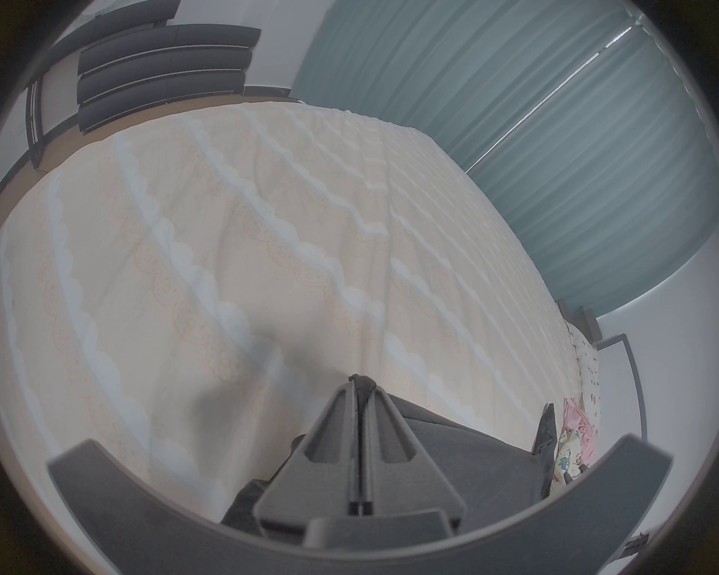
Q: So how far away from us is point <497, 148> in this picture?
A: 0.892 m from the camera.
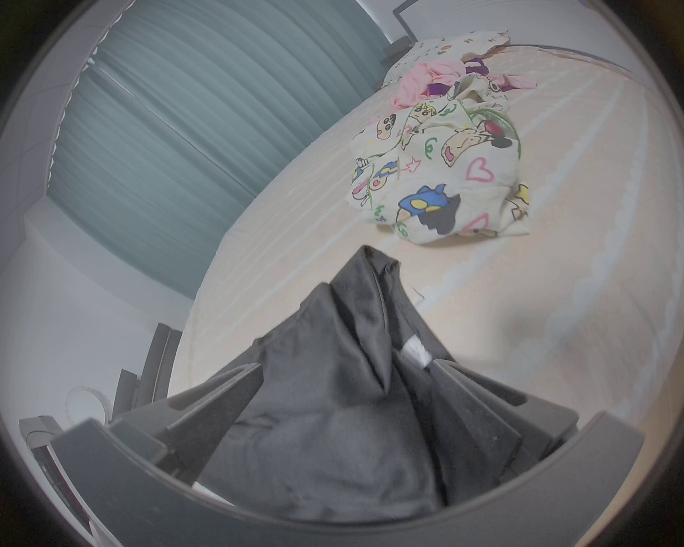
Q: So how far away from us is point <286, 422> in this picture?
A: 0.131 m from the camera.
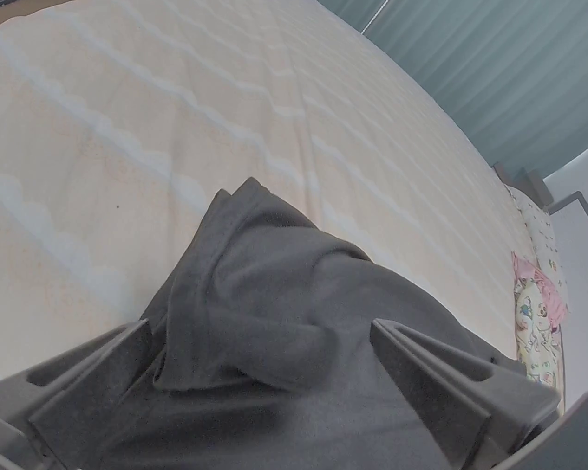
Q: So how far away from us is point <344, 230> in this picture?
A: 0.219 m from the camera.
